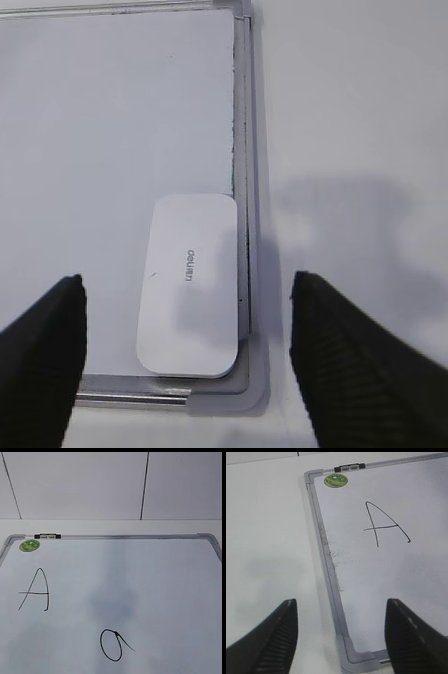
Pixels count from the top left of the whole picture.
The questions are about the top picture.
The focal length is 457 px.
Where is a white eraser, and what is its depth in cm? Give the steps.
Position in the image: (189, 285)
Endpoints: (143, 286), (237, 286)
Size in the image = 237 - 143 = 94 px
Real size ≈ 6.2 cm
Depth = focal length × real size / size in the image = 457 × 6.2 / 94 = 30.1 cm
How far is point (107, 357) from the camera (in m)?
0.31
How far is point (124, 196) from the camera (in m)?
0.39
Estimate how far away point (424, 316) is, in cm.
31.9
